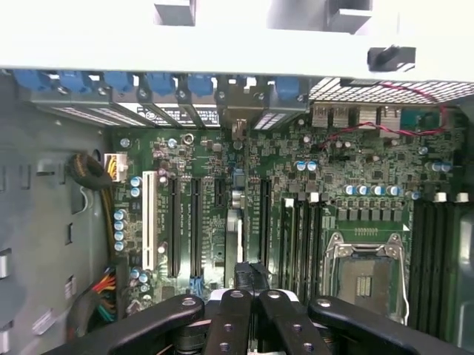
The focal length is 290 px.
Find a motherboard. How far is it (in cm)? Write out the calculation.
Position in the image: (306, 199)
Edge pixels: (114, 219), (412, 217)
Apparent size = √((412 − 114)² + (219 − 217)²) = 298 px
True size ≈ 27.1 cm
Depth = focal length × true size / apparent size = 290 × 27.1 / 298 = 26.4 cm
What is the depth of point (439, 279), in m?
0.273
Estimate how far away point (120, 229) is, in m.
0.256
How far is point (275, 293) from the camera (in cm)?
11.1
